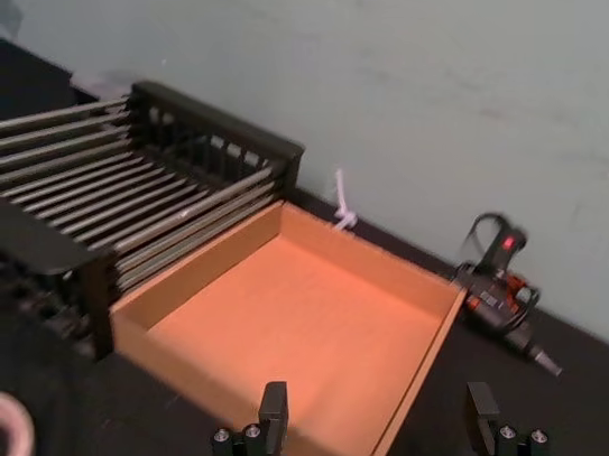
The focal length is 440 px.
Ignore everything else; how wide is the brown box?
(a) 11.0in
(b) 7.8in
(b)
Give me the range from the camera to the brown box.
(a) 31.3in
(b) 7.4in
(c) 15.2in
(c)
